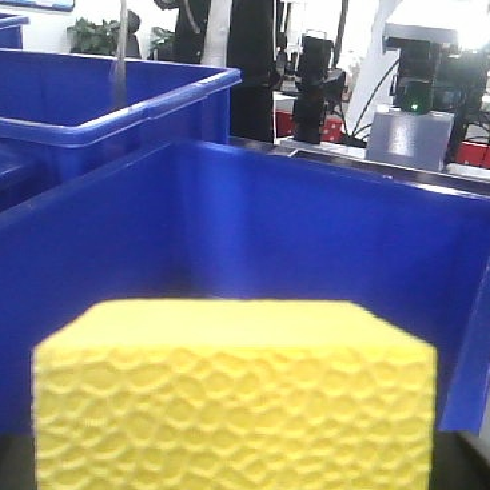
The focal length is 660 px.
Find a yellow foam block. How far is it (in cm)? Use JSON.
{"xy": [235, 446], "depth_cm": 8.5}
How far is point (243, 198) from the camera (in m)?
0.681
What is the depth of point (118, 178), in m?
0.603
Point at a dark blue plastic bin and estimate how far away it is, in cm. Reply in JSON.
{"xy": [39, 103], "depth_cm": 96.3}
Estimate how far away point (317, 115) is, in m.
1.399
